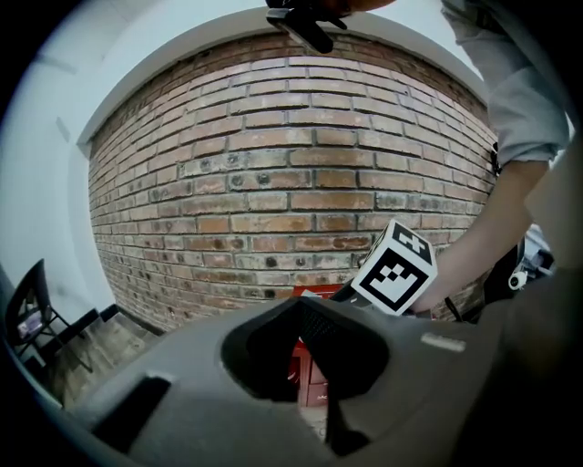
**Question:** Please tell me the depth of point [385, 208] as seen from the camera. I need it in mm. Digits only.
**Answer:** 357

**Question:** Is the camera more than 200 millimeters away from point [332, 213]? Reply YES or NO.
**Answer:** YES

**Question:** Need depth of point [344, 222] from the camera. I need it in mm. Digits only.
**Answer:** 370

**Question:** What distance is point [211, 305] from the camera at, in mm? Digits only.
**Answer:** 455

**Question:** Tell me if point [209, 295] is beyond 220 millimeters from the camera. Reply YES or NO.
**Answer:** YES

